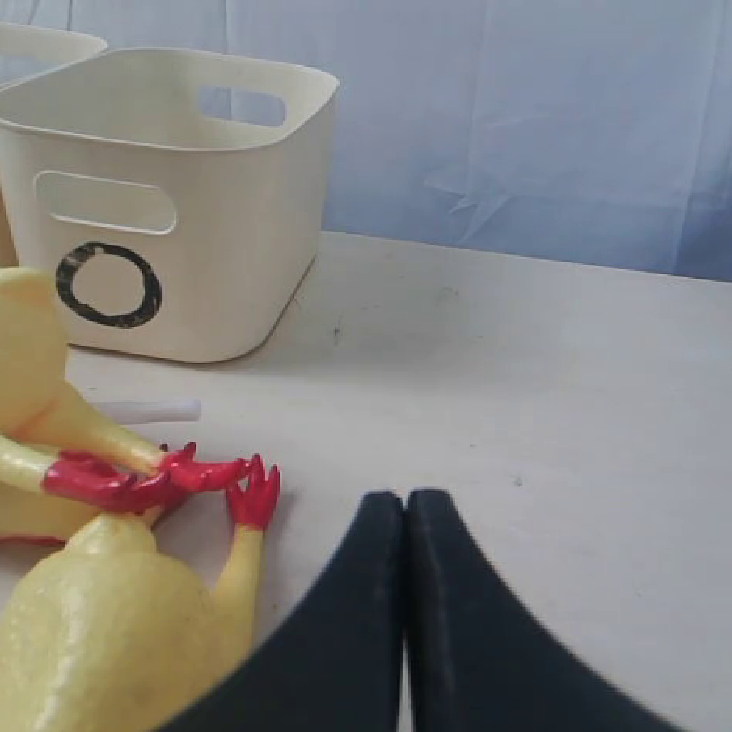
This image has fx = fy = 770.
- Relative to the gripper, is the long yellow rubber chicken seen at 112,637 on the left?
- yes
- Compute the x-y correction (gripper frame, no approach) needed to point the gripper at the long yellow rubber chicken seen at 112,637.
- left: 8.6 cm, down: 9.1 cm
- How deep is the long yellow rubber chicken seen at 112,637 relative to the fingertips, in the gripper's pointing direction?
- 8.5 cm
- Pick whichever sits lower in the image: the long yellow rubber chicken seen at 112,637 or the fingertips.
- the long yellow rubber chicken seen at 112,637
